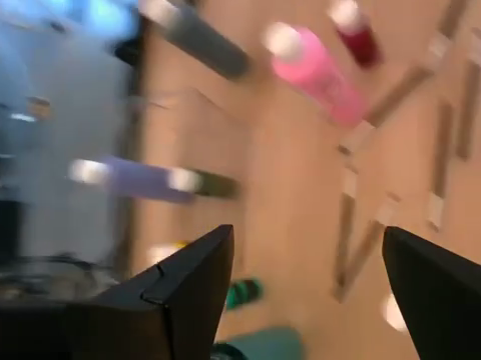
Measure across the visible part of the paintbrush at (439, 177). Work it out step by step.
Physical size ≈ 14.1 cm
Edges: (435, 229), (446, 101)
Size in pixels = sqrt((446 - 435)^2 + (229 - 101)^2) = 128 px
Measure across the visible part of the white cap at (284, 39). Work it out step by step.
Physical size ≈ 2.7 cm
Edges: (276, 57), (291, 27)
Size in pixels = sqrt((291 - 276)^2 + (57 - 27)^2) = 34 px
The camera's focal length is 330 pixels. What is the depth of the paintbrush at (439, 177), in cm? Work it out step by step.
Depth = focal length * physical size / size in pixels = 330 * 14.1 / 128 = 36.4 cm
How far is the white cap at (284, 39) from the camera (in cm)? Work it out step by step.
Depth = focal length * physical size / size in pixels = 330 * 2.7 / 34 = 26.2 cm
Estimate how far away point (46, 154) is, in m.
2.396
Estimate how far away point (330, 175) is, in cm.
41.0
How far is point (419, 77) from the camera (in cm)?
37.4
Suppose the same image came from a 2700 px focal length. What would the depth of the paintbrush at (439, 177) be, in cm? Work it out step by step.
Depth = focal length * physical size / size in pixels = 2700 * 14.1 / 128 = 297.4 cm
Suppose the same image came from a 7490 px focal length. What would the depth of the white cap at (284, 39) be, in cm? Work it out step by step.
Depth = focal length * physical size / size in pixels = 7490 * 2.7 / 34 = 594.8 cm
